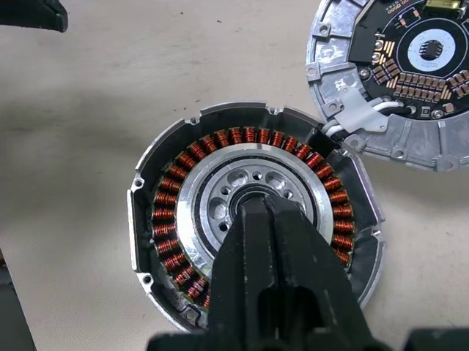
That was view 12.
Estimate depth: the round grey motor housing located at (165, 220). 10.6 centimeters
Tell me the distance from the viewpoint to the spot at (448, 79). 10.6 centimeters
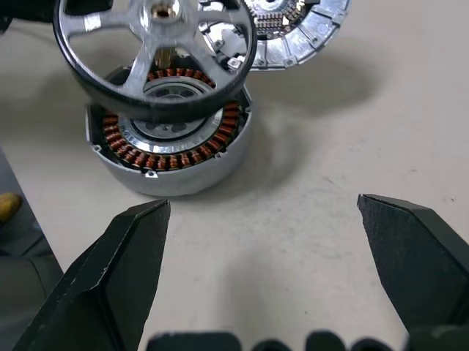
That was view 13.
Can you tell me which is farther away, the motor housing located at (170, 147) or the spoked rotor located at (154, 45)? the motor housing
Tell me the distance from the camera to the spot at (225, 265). 13.8 centimeters
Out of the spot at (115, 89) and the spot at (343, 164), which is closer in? the spot at (115, 89)
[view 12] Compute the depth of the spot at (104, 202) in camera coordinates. 12.4 centimeters
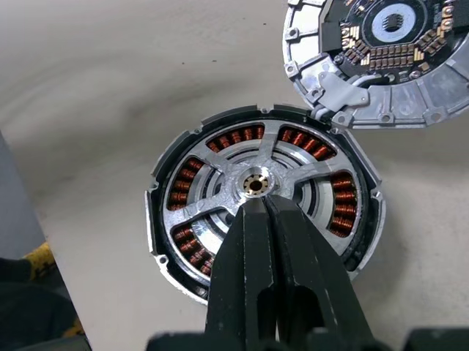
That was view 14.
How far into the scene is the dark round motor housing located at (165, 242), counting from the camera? 11.1 centimeters
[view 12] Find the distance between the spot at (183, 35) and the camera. 16.2 centimeters
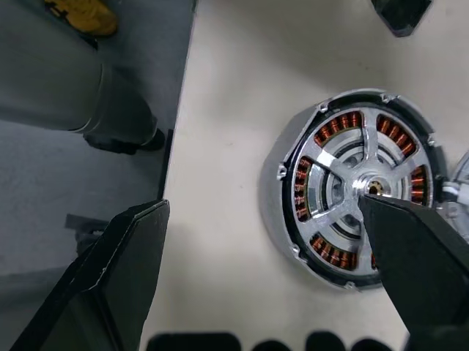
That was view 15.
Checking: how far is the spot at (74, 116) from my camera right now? 24.9 centimeters
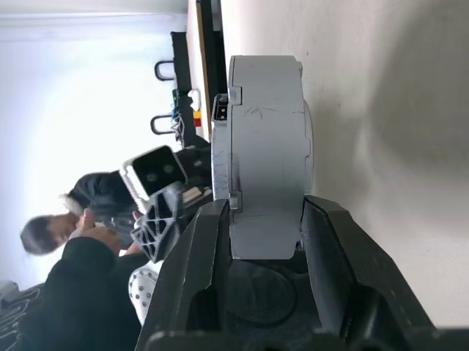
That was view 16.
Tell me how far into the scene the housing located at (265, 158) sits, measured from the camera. 9.4 centimeters
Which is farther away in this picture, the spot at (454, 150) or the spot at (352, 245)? the spot at (454, 150)
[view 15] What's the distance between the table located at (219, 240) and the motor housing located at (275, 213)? 2.9 centimeters
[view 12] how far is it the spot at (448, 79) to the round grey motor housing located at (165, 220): 11.7 centimeters
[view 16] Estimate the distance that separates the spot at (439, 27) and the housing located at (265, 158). 8.6 centimeters
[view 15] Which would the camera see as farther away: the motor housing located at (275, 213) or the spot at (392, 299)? the motor housing located at (275, 213)
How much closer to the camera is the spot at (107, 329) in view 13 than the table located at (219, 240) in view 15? 7.4 centimeters
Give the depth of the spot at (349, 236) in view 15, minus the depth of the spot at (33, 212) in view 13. -2.2 centimeters
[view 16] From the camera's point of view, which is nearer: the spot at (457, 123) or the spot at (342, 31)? the spot at (457, 123)
